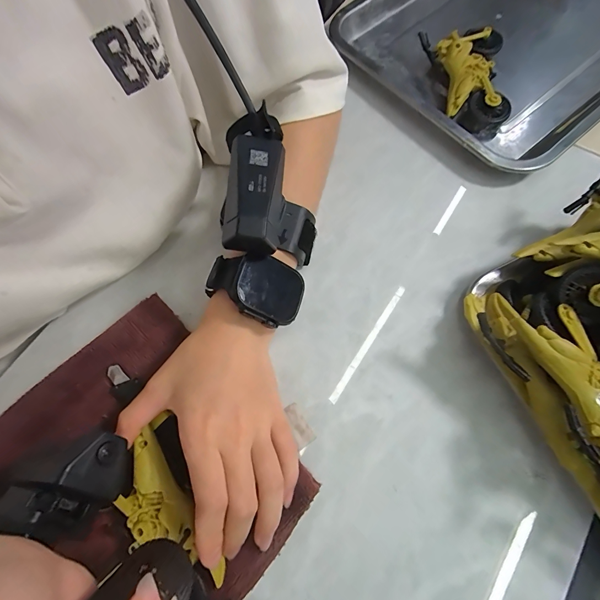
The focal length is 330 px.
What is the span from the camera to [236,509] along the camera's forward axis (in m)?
0.182

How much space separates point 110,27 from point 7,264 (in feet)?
0.471

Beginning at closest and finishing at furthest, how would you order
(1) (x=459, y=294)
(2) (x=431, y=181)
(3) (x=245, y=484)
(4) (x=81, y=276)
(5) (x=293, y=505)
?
(3) (x=245, y=484)
(5) (x=293, y=505)
(4) (x=81, y=276)
(1) (x=459, y=294)
(2) (x=431, y=181)

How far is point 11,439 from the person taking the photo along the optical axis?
23.2cm

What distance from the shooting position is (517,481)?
0.217m

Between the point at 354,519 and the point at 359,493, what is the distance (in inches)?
0.63

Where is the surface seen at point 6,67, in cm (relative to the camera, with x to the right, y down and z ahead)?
(-13.1, -10.4, 14.5)

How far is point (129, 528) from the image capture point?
199 millimetres

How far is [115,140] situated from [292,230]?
12.4cm

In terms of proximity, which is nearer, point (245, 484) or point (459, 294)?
point (245, 484)

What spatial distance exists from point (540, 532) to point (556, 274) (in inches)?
6.55

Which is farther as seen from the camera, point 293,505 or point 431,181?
point 431,181

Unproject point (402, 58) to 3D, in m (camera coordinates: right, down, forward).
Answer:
(0.108, -0.256, 0.345)

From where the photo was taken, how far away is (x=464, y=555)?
0.207 meters

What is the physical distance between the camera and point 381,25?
360 mm

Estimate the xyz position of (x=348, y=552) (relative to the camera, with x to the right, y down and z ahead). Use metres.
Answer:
(0.031, 0.165, 0.213)

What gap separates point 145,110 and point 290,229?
0.115m

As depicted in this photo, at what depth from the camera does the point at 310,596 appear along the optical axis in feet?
0.674

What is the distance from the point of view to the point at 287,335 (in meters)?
0.261

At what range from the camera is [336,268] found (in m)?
0.275

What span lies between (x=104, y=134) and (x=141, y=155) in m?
0.024

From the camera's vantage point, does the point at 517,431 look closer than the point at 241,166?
No

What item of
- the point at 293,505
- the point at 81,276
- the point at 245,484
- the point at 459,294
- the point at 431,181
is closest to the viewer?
the point at 245,484
